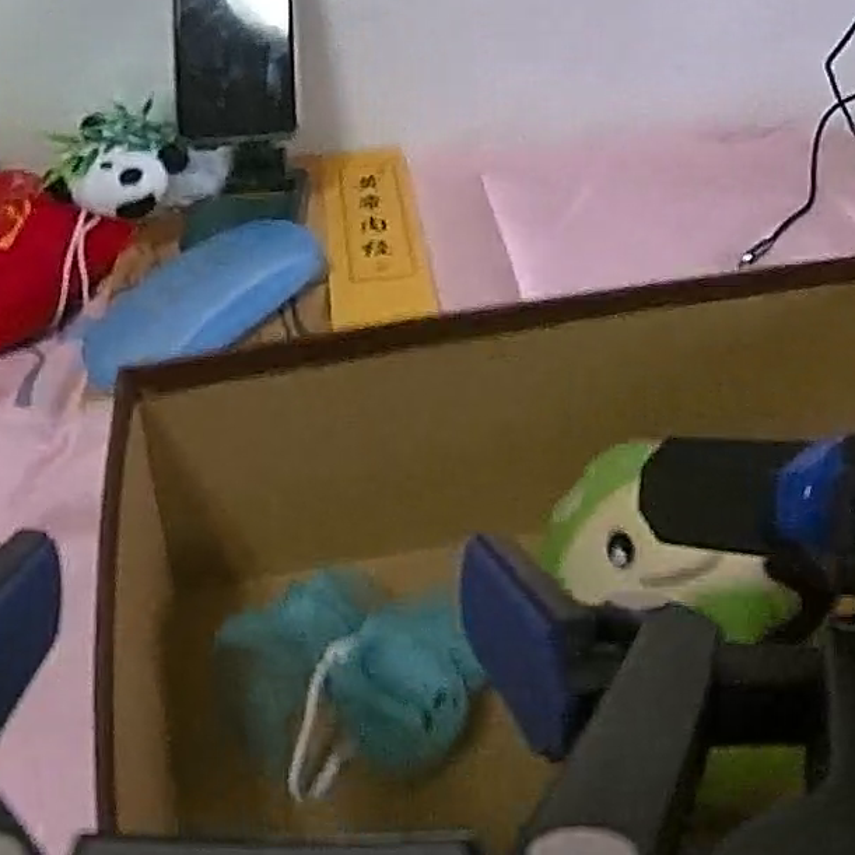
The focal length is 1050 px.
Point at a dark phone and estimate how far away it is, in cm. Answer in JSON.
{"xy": [232, 3], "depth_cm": 57.6}
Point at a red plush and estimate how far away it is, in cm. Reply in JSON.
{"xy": [9, 277], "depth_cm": 53.8}
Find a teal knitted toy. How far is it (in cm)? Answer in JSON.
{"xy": [367, 677], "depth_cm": 29.4}
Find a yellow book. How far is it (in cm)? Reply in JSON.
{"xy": [374, 235], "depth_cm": 58.6}
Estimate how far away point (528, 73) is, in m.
0.648
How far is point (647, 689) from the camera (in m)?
0.083
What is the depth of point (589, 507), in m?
0.315
